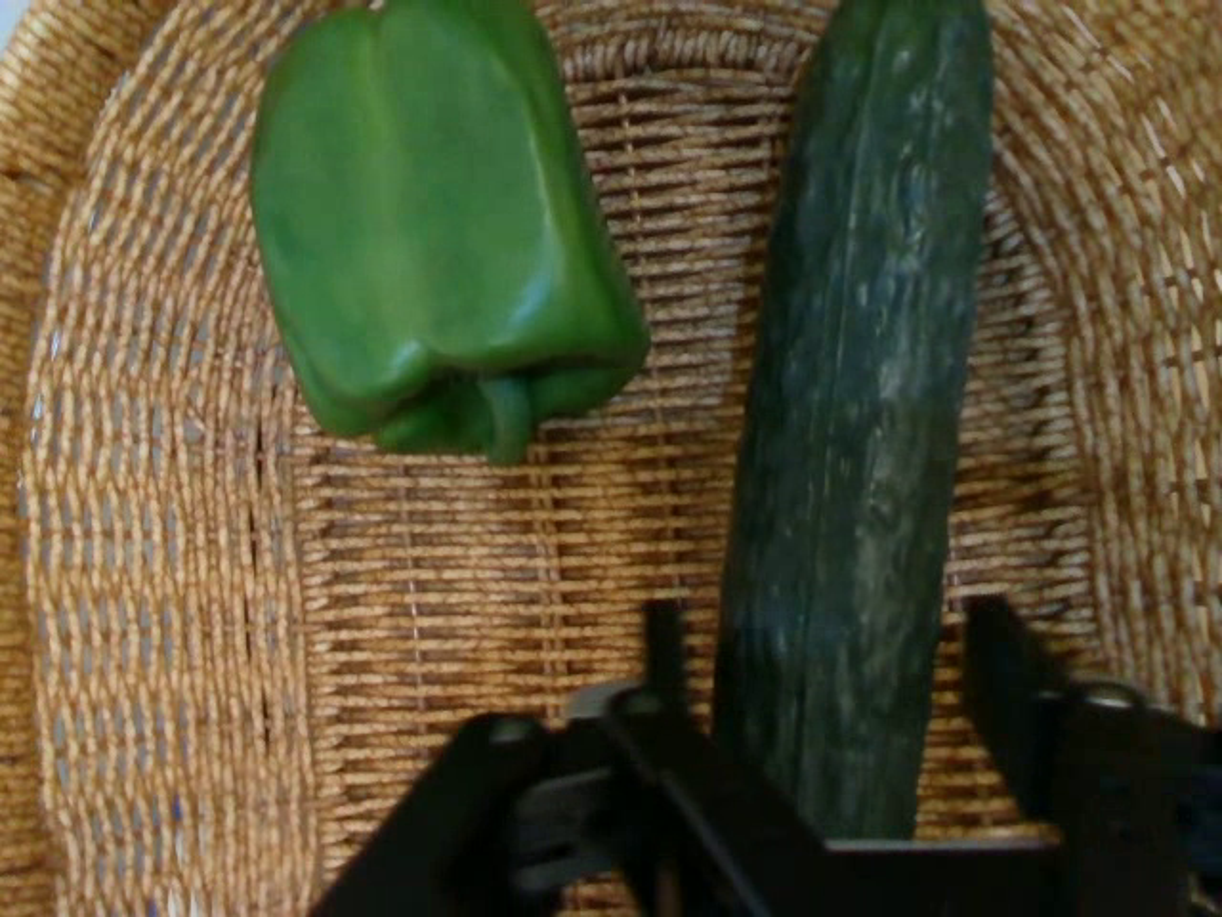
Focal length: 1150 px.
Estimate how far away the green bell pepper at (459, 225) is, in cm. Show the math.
True size ≈ 6.1 cm
Edges: (269, 290), (591, 181)
Size in pixels = sqrt((591 - 269)^2 + (290 - 181)^2) = 340 px
Distance = focal length * true size / size in pixels = 1150 * 6.1 / 340 = 20.6 cm
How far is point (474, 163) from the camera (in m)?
0.201
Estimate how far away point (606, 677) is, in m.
0.256
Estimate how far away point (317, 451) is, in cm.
27.3
